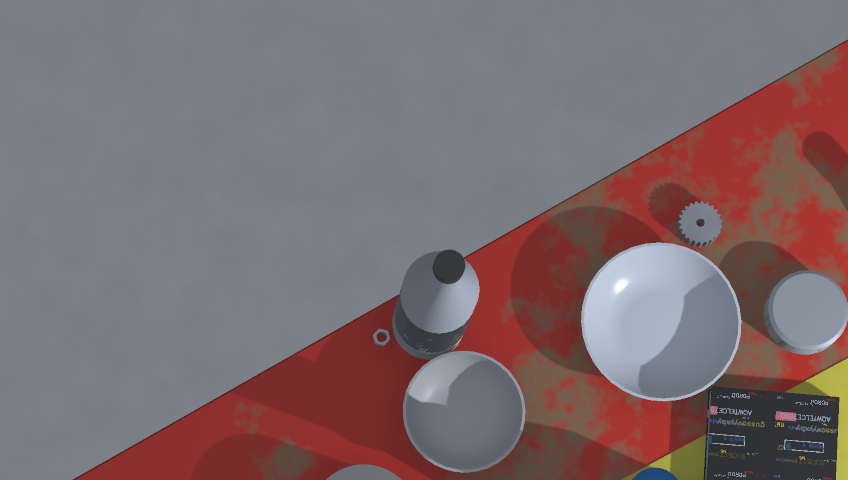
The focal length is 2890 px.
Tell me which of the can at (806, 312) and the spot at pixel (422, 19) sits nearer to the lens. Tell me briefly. Pretty sure it's the can at (806, 312).
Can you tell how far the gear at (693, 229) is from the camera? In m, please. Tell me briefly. 3.05 m.
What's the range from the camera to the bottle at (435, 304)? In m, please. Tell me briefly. Its depth is about 2.81 m.
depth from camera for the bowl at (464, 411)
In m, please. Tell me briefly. 3.01 m.
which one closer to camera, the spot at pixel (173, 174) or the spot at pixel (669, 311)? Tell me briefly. Pretty sure it's the spot at pixel (669, 311).
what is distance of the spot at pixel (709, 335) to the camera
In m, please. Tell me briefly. It's about 3.04 m away.
